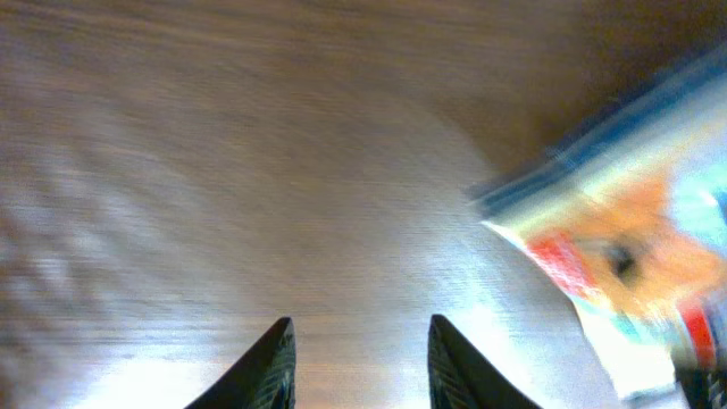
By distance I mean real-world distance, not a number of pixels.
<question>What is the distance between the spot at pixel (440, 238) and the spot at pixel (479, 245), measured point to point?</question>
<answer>about 2.3cm</answer>
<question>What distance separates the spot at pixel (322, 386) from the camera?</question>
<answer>about 23.9cm</answer>
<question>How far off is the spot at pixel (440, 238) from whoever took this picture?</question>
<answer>about 18.7cm</answer>
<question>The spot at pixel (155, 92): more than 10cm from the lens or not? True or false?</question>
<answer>true</answer>
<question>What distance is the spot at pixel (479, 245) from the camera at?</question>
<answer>about 19.1cm</answer>
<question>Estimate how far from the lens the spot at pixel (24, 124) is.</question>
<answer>about 14.6cm</answer>
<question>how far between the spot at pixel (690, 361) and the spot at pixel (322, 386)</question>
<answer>about 21.4cm</answer>
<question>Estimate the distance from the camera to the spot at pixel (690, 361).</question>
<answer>about 20.3cm</answer>
